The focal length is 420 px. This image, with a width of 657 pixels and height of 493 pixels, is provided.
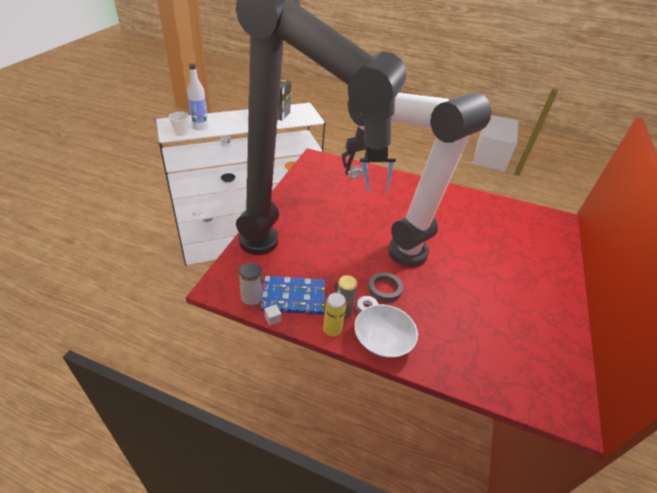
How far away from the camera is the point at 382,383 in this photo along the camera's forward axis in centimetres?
203.9

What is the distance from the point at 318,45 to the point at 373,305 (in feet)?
2.290

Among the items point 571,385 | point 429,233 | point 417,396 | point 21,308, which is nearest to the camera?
point 571,385

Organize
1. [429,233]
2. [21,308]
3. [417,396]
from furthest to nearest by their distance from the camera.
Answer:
[21,308] > [417,396] > [429,233]

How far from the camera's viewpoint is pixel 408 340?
1.186 meters

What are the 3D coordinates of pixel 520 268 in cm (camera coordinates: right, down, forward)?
(64.3, 7.4, 146.7)

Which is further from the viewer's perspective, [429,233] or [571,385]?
[429,233]

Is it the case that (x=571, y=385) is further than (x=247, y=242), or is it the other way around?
(x=247, y=242)

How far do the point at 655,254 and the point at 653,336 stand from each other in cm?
21.5

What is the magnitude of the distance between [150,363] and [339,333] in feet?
4.084

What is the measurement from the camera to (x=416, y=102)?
3.719 ft

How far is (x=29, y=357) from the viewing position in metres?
1.961

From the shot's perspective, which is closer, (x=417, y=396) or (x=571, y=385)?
(x=571, y=385)

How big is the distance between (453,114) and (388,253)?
542 mm

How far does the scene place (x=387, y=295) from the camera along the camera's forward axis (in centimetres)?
129.5

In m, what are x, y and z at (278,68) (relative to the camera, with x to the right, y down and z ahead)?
(-0.122, -0.429, 1.019)

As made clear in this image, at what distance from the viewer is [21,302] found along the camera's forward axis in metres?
2.187

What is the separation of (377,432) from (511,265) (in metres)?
0.934

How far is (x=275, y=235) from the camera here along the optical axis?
1.438 metres

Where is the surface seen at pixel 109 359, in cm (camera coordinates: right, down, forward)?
(-106.5, 54.9, 199.4)

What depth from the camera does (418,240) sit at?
1.347 metres

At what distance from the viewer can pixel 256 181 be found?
1.230 meters

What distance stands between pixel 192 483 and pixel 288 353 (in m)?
1.021
